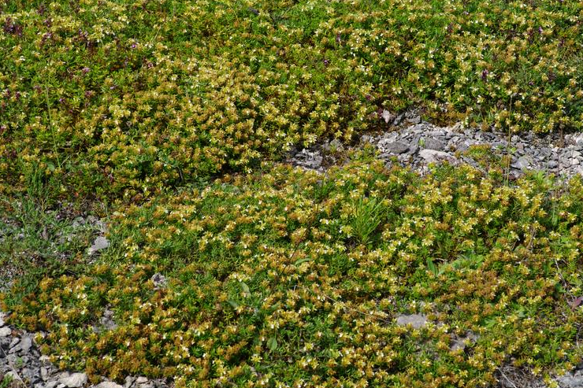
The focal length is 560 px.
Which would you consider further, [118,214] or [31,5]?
[31,5]

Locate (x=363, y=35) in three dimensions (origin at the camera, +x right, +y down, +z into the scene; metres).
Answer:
(1.17, -2.57, 9.06)

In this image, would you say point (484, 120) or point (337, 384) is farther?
point (484, 120)

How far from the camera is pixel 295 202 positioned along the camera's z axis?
7.15 m

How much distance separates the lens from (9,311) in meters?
5.90

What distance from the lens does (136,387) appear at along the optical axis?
556cm

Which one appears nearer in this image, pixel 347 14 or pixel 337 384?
pixel 337 384

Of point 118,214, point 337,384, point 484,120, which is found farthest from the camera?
point 484,120

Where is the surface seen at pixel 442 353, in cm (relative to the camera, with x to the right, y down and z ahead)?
(160, 170, 592)

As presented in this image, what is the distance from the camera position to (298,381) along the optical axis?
5556 millimetres

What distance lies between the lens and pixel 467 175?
745 centimetres

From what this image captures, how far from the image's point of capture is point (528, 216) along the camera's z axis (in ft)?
23.0

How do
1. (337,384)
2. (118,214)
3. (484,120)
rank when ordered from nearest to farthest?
(337,384) → (118,214) → (484,120)

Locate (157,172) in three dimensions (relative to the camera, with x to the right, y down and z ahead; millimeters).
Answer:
(-1800, -287, 7526)

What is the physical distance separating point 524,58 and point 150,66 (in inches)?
228

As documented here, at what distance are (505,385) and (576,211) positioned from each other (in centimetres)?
260

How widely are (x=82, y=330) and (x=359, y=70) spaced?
5.56 metres

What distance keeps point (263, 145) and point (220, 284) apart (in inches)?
102

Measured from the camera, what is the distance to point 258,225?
6.87 metres

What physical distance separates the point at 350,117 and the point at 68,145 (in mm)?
4164

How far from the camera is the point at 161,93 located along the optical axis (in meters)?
8.23

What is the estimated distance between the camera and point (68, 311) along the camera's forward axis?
589 centimetres

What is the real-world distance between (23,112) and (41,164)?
969mm
